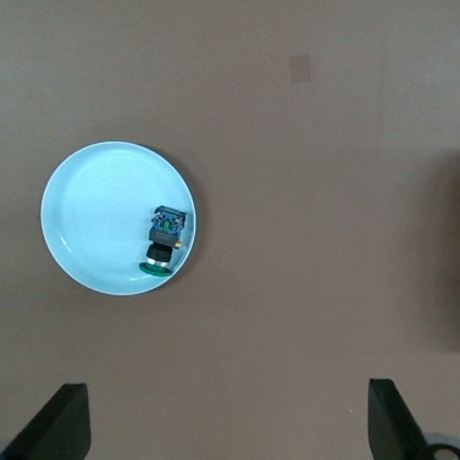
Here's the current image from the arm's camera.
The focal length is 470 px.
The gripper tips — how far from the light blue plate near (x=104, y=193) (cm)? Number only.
44.7

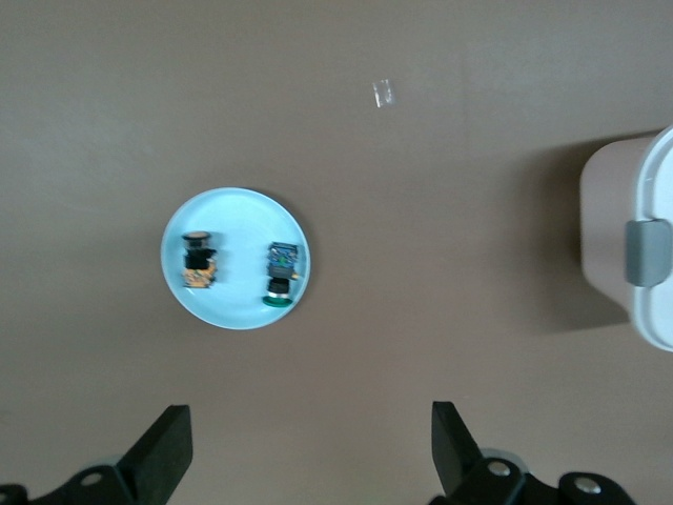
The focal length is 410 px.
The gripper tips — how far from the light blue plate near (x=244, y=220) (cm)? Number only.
38.2

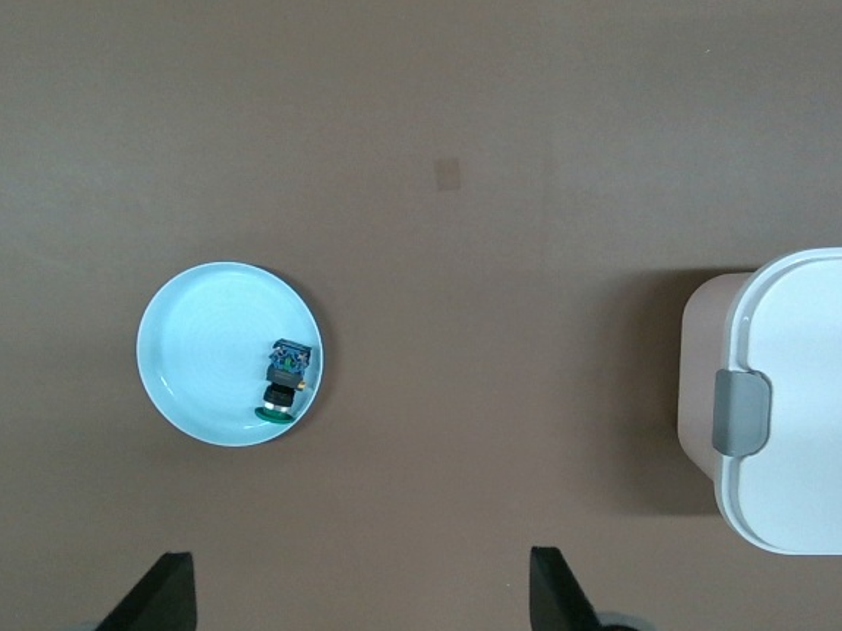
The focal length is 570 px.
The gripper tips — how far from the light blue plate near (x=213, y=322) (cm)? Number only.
44.6

